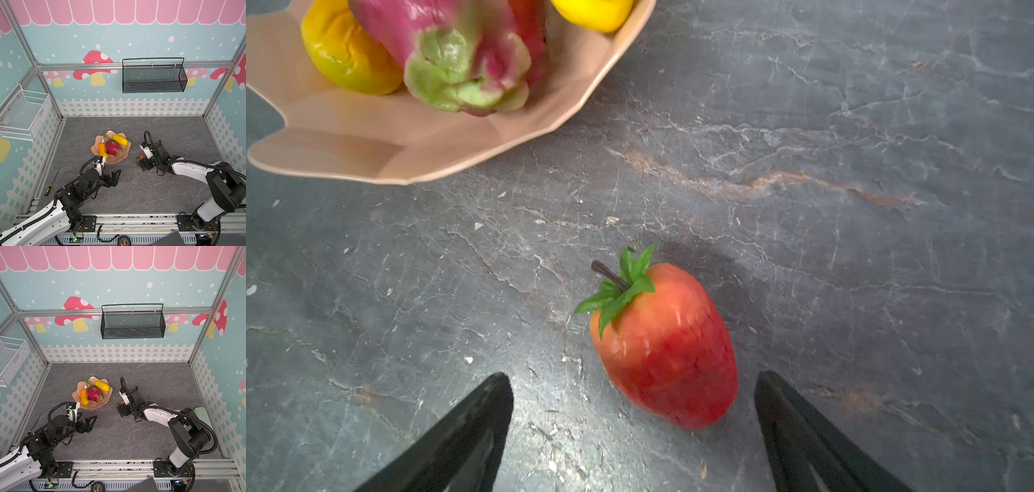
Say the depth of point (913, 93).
16.6 cm.
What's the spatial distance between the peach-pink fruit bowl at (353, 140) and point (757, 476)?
26.9 cm.
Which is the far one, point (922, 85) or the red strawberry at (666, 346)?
Point (922, 85).
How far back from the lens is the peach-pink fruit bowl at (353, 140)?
15.5 cm.
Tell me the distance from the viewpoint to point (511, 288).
16.8 cm.
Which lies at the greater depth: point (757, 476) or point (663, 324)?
Point (757, 476).
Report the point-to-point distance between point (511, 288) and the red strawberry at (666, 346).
10.8 cm.
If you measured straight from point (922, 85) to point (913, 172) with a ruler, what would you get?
5.7 cm.
